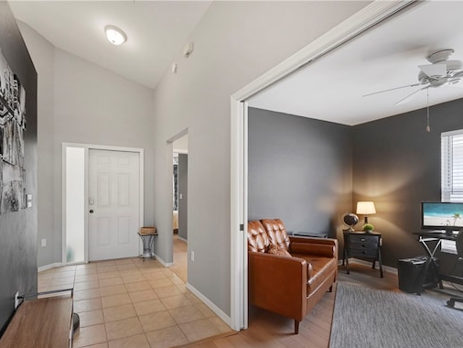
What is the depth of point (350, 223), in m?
4.258
